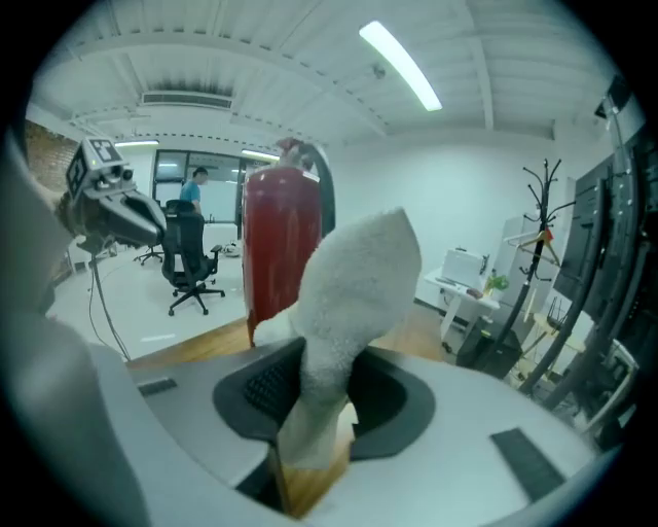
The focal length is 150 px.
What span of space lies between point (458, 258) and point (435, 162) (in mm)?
1682

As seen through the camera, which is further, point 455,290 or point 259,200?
point 455,290

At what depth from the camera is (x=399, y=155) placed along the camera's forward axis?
85.25 inches

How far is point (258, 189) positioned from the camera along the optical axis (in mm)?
162

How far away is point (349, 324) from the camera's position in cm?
6.9

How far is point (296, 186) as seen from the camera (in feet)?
0.55

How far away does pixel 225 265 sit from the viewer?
8.698 feet

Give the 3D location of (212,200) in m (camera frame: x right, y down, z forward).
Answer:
(-3.277, -1.739, 3.638)

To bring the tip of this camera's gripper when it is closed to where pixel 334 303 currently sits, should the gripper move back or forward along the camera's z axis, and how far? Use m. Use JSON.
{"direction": "back", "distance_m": 0.034}

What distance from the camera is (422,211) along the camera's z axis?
2032mm

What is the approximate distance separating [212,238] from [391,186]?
410.6 centimetres

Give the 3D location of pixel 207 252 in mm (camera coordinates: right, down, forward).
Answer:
(-2786, -200, 3053)

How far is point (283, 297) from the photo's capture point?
0.20 meters

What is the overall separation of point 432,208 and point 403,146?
3.884ft

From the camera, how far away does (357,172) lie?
9.393ft

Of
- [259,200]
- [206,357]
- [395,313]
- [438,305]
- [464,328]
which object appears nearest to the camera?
[395,313]

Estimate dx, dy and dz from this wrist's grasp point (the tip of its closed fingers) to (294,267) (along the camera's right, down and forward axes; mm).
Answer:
(-35, -46, 88)

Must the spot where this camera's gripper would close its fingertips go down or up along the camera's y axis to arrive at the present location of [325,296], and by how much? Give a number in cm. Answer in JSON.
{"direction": "up", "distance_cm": 3.6}

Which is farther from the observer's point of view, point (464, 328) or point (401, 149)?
point (401, 149)

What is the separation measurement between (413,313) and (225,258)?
3498 mm

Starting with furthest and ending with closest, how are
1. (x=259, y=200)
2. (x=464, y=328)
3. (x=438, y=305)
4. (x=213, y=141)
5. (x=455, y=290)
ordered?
(x=213, y=141)
(x=438, y=305)
(x=464, y=328)
(x=455, y=290)
(x=259, y=200)

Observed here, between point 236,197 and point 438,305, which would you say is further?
point 236,197

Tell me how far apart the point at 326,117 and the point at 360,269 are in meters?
3.43

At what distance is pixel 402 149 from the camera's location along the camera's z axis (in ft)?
6.90

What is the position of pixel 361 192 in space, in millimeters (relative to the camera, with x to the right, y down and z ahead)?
(661, -1336, 2842)

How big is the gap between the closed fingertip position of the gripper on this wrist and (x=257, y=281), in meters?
0.12

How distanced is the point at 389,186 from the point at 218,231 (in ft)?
12.96
